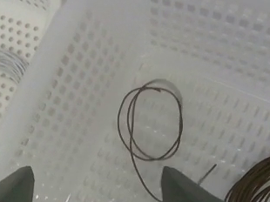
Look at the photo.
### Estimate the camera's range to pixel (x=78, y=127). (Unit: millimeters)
318

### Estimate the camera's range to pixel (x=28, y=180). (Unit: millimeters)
143

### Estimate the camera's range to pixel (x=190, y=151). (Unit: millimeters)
325

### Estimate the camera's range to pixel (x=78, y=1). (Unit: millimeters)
274

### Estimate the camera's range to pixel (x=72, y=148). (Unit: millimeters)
319

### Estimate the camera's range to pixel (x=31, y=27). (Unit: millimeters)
392

